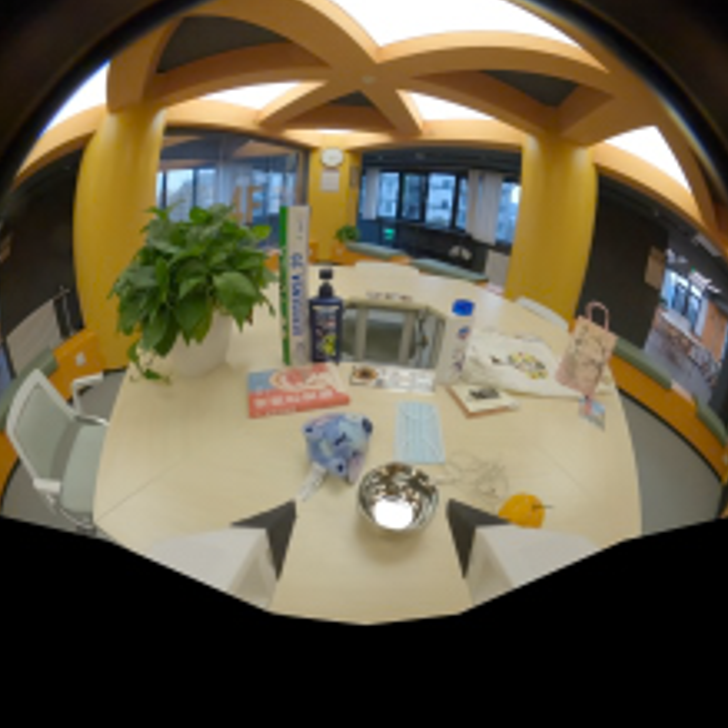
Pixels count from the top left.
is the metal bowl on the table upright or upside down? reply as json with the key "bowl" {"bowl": "upright"}
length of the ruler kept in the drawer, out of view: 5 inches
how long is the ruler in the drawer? the ruler in the drawer is 5 inches long.
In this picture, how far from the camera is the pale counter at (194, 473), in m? 0.397 m
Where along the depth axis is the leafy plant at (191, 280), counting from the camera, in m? 0.412 m
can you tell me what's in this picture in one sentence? it's a fisheye view of a pale round table in a room with yellow columns, with a potted plant, bottles, books, a shiny bowl and other small items on it.
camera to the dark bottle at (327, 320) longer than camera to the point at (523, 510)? yep
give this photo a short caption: cluttered table under curved orange beams
